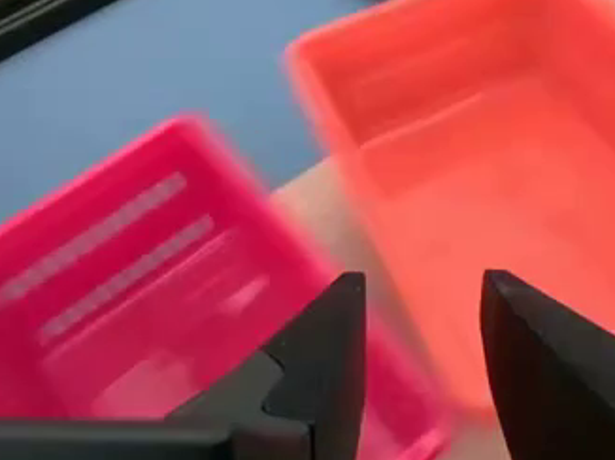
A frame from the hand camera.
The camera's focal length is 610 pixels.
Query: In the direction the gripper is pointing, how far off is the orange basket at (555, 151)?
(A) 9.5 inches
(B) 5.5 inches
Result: (B)
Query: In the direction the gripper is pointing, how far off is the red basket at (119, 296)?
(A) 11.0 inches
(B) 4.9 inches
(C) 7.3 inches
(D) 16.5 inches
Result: (B)
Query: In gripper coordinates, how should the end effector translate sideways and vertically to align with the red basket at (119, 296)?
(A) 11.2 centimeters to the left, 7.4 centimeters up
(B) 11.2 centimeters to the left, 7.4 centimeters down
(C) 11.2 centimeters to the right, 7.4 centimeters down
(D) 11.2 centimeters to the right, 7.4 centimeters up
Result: (B)
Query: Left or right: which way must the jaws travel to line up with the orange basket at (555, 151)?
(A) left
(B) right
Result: (B)
